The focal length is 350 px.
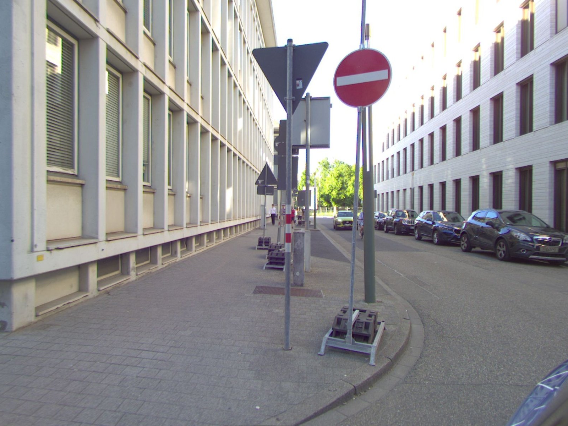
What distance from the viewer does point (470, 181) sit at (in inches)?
906

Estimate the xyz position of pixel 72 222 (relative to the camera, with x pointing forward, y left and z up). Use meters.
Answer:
(4.99, 3.08, -0.13)

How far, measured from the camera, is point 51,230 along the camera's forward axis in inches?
178

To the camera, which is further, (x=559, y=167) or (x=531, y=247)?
(x=559, y=167)

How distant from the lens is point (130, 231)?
638 cm

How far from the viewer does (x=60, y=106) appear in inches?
190

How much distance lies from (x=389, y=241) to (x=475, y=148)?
10.1m

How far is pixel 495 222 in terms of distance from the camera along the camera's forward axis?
12100mm

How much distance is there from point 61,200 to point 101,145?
1.47 m

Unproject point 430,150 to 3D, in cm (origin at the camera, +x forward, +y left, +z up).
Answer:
(3003, -1217, 501)

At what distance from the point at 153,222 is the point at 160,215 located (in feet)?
0.72

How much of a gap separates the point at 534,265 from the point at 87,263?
36.4 feet

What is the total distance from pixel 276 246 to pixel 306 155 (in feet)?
9.53

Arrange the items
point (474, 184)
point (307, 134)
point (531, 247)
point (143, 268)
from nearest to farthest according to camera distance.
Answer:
1. point (143, 268)
2. point (307, 134)
3. point (531, 247)
4. point (474, 184)

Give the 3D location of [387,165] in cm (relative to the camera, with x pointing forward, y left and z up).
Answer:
(4445, -1278, 572)

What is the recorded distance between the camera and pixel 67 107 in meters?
4.97

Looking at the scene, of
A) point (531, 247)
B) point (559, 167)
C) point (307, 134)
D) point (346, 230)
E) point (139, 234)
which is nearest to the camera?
point (139, 234)

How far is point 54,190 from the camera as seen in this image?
455cm

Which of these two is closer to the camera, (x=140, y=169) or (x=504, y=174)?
(x=140, y=169)

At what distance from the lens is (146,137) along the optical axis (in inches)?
299

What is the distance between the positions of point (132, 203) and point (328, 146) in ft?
16.8

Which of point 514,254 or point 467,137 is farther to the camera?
point 467,137

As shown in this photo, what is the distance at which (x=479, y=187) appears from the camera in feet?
74.6
